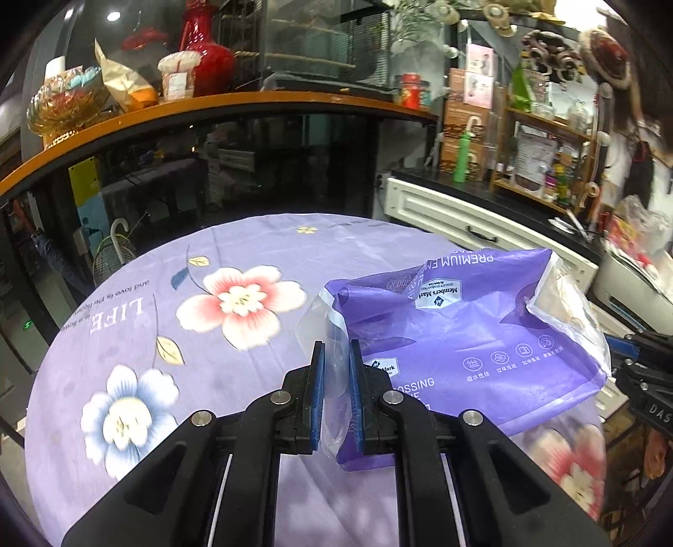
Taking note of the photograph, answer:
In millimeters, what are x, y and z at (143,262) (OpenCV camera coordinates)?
(-358, -34, 375)

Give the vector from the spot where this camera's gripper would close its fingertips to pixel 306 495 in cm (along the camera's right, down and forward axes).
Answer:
(-2.3, 12.0, 0.7)

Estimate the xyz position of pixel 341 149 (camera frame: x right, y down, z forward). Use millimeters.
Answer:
(22, -772, 1373)

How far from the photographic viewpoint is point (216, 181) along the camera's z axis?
1.94 m

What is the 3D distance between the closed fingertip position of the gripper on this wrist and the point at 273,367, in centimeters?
13.0

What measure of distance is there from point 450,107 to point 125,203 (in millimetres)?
1599

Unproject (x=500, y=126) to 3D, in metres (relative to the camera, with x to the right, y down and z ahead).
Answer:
(0.562, -0.535, 0.641)

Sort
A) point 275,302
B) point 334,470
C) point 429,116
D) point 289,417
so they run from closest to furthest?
point 289,417 → point 334,470 → point 275,302 → point 429,116

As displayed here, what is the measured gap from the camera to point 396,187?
0.87 m

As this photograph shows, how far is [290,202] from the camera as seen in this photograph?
1.53m

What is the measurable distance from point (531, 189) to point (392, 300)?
925mm

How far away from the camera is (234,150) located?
5.474ft

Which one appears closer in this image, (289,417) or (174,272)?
(289,417)

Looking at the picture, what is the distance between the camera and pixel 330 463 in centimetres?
16.1

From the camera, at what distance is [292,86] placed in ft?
1.75

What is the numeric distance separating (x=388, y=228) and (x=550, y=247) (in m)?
0.51

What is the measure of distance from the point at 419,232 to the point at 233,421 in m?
0.48

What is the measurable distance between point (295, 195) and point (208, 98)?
3.940 ft

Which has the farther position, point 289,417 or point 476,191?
point 476,191

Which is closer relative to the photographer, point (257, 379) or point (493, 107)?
point (257, 379)

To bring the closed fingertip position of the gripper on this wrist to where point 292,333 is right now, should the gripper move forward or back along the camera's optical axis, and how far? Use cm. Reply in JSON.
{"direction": "forward", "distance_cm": 14.2}

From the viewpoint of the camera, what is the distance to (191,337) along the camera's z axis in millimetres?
255

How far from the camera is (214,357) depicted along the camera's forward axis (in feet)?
0.78

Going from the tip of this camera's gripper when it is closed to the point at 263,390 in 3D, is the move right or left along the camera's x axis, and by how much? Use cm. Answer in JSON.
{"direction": "left", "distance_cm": 6.7}

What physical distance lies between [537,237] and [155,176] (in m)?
1.79

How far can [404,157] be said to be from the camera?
121.7 cm

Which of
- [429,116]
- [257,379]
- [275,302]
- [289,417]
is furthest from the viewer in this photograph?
[429,116]
